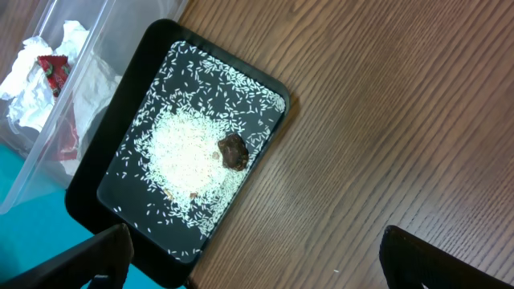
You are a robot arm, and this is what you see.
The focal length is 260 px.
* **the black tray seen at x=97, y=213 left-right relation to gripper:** Left.
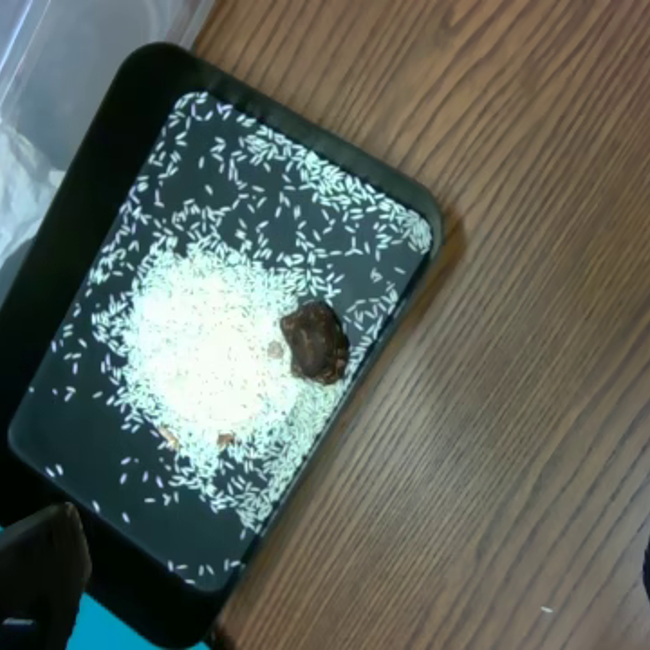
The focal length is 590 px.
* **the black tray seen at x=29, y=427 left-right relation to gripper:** Left.
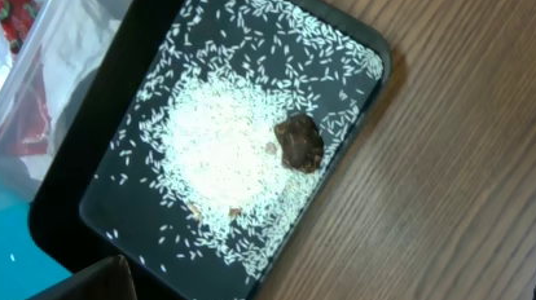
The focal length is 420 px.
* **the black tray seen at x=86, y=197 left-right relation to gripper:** Left.
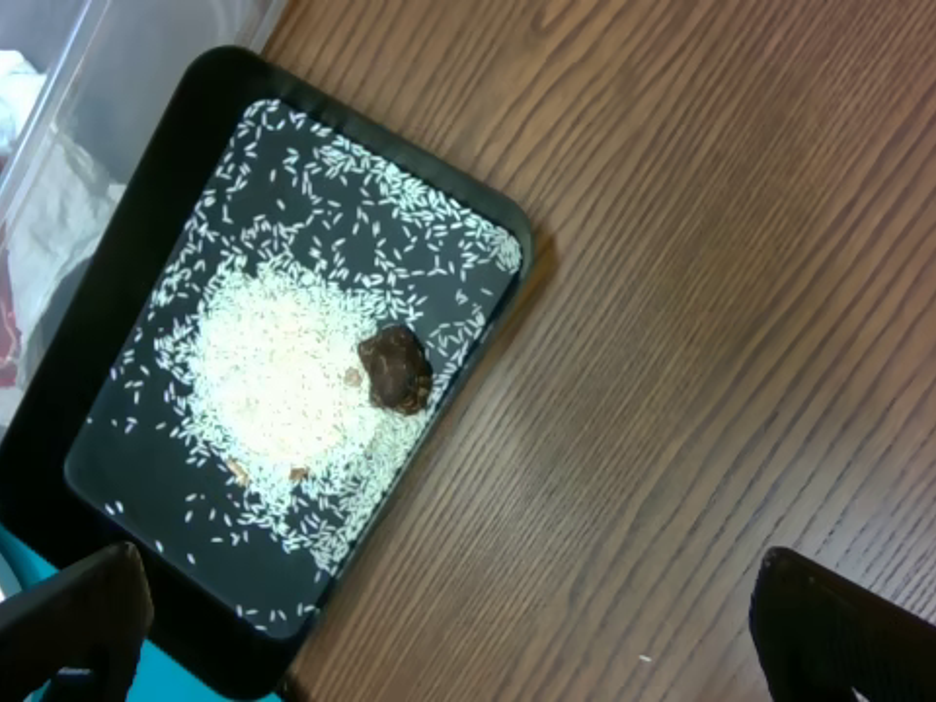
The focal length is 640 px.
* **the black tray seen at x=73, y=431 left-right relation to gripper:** Left.
